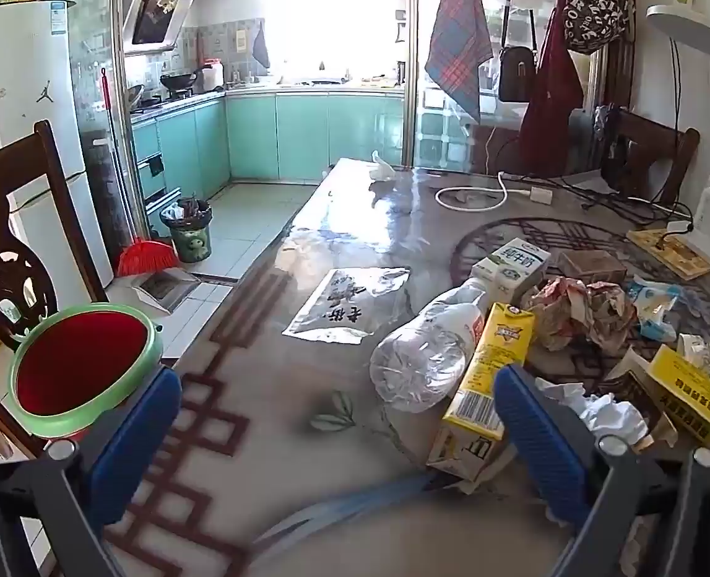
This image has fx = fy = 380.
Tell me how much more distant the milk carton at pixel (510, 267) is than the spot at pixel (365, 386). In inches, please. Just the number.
3.2

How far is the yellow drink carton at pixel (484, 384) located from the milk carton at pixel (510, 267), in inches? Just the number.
7.7

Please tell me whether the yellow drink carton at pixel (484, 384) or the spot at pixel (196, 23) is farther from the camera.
spot at pixel (196, 23)

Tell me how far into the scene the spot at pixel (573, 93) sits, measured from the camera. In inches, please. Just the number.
35.4

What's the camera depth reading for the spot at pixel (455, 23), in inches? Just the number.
37.3

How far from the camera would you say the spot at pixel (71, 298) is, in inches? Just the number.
55.8

